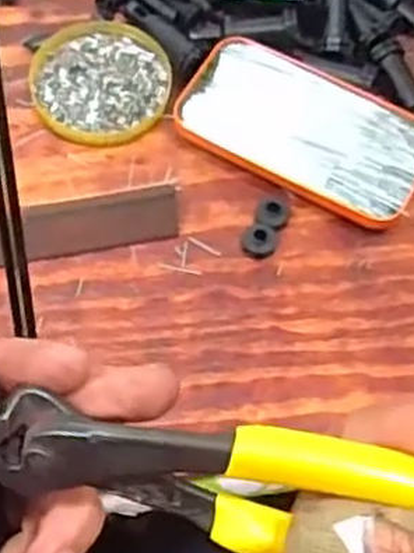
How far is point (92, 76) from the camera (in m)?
0.522
